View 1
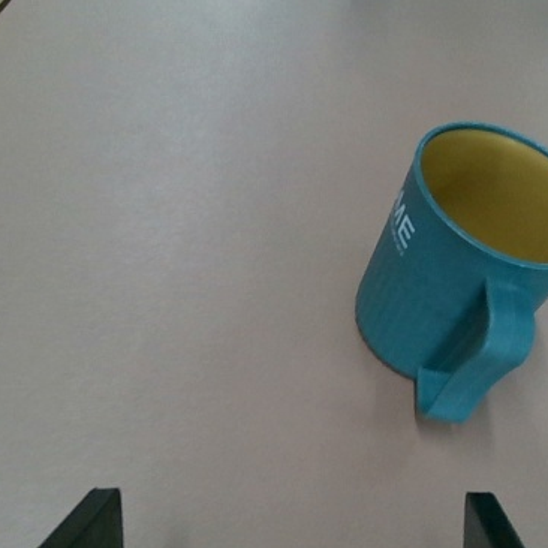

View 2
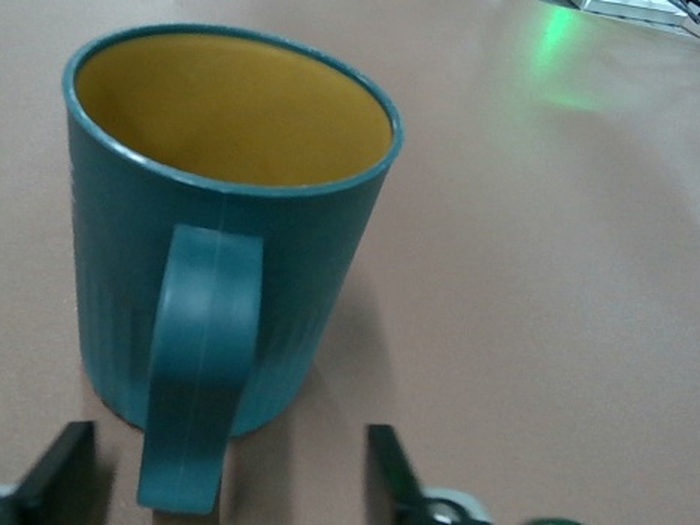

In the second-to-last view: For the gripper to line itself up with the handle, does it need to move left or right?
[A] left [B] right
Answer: B
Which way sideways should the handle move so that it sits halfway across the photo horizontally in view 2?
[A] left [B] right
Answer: B
